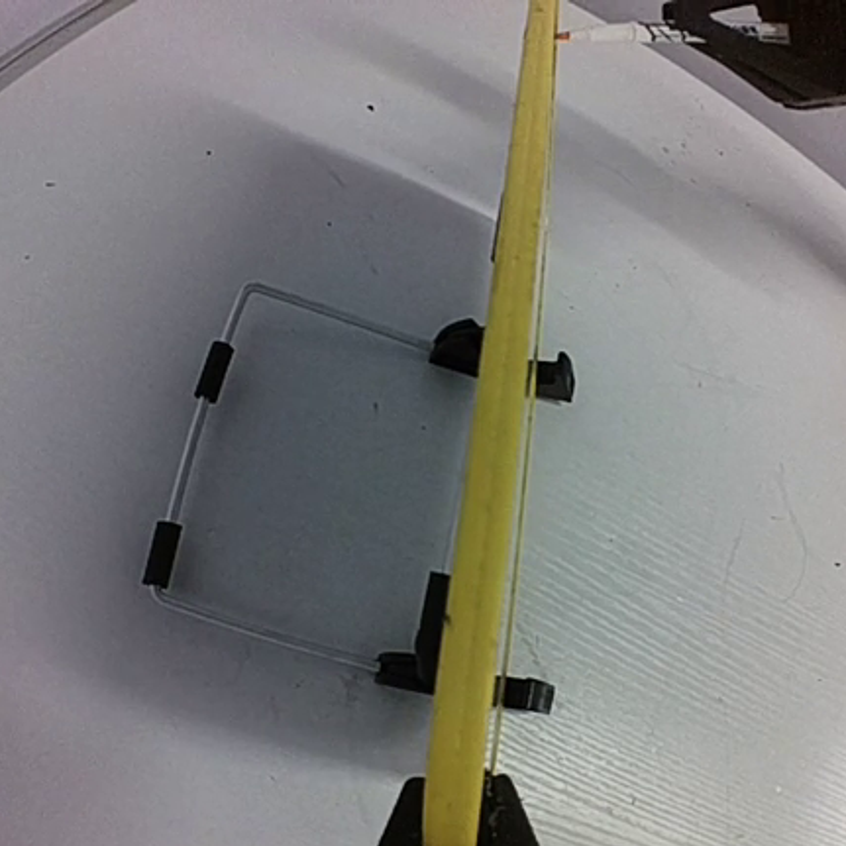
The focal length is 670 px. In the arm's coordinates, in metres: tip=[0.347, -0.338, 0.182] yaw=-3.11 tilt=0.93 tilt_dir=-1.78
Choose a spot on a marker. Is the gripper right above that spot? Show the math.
Marker: pixel (652, 34)
Going straight down, the gripper lands at: (334, 768)
Gap right in the image ≈ 0.086 m
Gap up in the image ≈ 0.273 m
Image right, in the arm's axes = (cos(yaw), sin(yaw)) = (cos(-3.11), sin(-3.11)) = (-1.000, -0.032)
Image up, in the arm's axes = (-sin(yaw), cos(yaw)) = (0.032, -1.000)
Move = gap right × image right + gap up × image up = 0.086 × (-1.000, -0.032) + 0.273 × (0.032, -1.000) = (-0.077, -0.276) m
Target = tip + move = (0.347, -0.338) + (-0.077, -0.276) = (0.270, -0.614) m
Length of the move = √((-0.077)² + (-0.276)²) = 0.287 m
Lined up (within 0.02 m)? 0.287 ≥ 0.02, so no
